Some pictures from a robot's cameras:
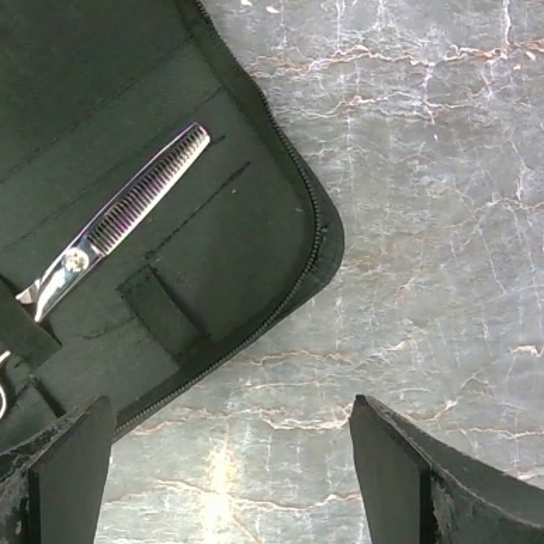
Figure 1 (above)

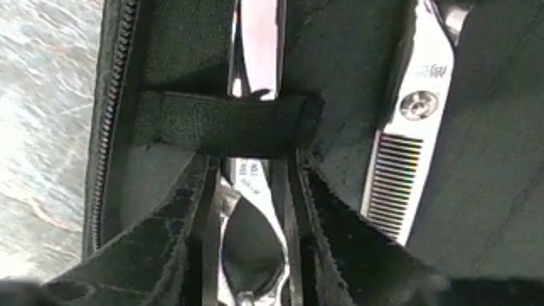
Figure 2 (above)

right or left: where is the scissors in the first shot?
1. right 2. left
2. left
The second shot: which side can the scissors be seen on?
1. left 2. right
2. right
